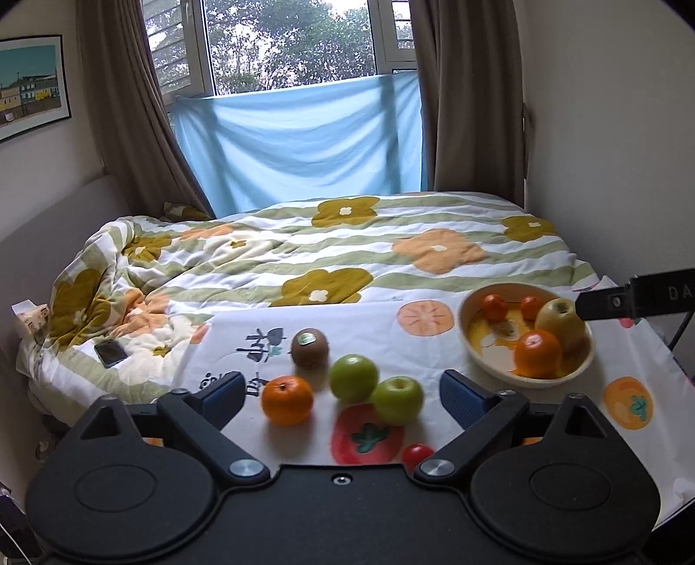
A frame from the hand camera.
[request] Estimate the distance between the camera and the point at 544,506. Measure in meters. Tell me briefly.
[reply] About 0.043 m from the camera.
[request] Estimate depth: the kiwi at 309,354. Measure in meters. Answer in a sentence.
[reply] It's 0.383 m away.
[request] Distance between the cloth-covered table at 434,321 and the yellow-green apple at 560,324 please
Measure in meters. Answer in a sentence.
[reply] I get 0.179 m.
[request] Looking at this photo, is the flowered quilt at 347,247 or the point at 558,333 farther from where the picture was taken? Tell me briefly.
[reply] The flowered quilt at 347,247.
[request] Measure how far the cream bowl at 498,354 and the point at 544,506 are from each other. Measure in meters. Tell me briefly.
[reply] 0.367 m or so.
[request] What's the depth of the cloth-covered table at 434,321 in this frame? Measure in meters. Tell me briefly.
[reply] Depth: 0.447 m.
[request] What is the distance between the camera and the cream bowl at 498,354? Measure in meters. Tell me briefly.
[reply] Maybe 0.373 m.
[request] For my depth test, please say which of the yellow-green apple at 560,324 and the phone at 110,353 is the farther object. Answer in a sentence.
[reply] The phone is further away.
